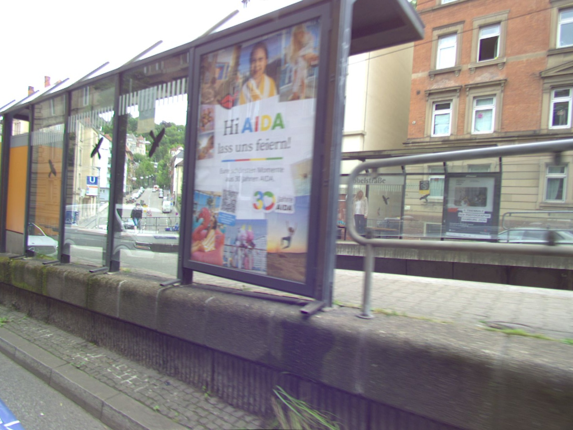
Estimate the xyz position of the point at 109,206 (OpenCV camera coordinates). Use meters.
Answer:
(-1.85, -0.09, 3.63)

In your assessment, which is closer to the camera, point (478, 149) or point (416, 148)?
point (478, 149)

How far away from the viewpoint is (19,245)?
17.7ft

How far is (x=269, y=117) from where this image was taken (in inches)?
102

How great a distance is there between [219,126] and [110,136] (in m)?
1.45

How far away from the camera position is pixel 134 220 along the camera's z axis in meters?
19.3

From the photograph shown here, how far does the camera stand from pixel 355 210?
2115 millimetres

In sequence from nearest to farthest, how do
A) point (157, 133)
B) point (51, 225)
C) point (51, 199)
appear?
point (157, 133) < point (51, 225) < point (51, 199)

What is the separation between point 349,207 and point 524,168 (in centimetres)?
87

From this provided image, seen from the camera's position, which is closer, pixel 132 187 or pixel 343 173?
pixel 343 173

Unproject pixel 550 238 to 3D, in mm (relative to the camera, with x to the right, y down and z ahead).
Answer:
(1142, 99, 1618)

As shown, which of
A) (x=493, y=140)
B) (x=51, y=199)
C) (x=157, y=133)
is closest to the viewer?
(x=493, y=140)

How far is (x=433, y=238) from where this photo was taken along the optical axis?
1.90 meters

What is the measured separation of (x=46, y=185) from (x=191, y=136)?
3.84 m

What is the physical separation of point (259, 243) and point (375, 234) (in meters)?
10.6

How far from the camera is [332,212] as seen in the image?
2.13m

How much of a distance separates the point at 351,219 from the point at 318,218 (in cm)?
24

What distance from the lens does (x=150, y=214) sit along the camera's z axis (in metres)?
38.1

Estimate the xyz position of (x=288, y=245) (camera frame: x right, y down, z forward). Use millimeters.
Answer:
(60, 987, 11752)

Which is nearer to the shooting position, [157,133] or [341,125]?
[341,125]

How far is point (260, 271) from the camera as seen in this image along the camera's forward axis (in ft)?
43.8

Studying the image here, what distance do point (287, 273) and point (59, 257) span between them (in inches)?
325

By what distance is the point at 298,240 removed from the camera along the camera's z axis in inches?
497
